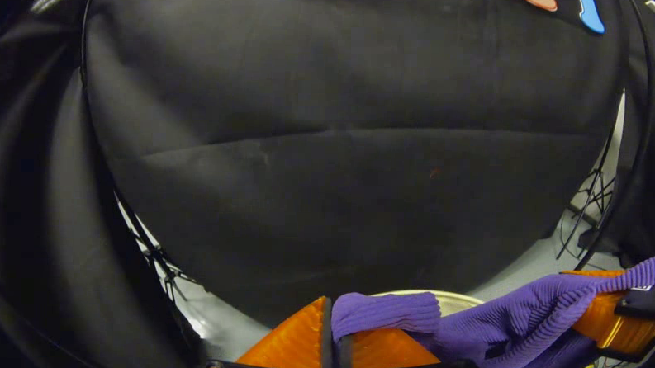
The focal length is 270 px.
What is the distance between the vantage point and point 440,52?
0.381 m

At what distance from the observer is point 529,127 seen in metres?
0.421

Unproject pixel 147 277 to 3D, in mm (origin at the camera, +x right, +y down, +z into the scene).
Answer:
(-416, 244, 469)

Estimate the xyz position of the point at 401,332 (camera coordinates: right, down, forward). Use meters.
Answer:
(0.033, 0.077, 0.099)

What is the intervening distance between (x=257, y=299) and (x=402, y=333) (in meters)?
0.627

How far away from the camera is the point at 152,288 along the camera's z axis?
474 millimetres

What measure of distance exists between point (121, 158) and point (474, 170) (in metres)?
0.706

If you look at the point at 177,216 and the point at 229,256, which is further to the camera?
the point at 229,256

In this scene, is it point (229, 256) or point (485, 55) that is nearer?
point (485, 55)

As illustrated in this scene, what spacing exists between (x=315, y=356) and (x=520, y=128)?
562 millimetres

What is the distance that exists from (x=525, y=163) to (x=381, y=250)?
0.407 m

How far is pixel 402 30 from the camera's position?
1.200ft

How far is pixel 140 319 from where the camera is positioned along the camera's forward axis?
37.9cm

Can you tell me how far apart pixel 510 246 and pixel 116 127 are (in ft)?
3.510

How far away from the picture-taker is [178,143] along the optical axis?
415 mm

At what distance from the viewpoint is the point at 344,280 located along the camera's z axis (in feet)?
1.975

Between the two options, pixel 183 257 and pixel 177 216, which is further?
pixel 183 257

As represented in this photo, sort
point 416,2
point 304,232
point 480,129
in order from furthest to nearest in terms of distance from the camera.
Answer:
1. point 304,232
2. point 480,129
3. point 416,2

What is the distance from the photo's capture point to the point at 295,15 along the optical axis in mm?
341

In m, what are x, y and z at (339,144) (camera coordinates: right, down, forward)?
(0.021, -0.076, 0.446)

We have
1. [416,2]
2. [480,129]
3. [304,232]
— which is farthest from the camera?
[304,232]

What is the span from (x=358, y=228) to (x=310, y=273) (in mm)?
176

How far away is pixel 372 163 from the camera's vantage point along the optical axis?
0.464 m
